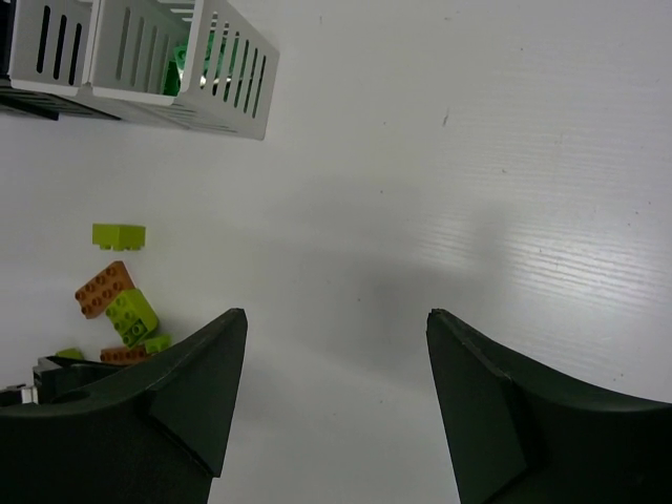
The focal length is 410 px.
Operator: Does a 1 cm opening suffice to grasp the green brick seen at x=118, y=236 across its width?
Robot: No.
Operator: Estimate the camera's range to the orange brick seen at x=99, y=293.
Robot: Roughly 40.3 cm from the viewpoint.
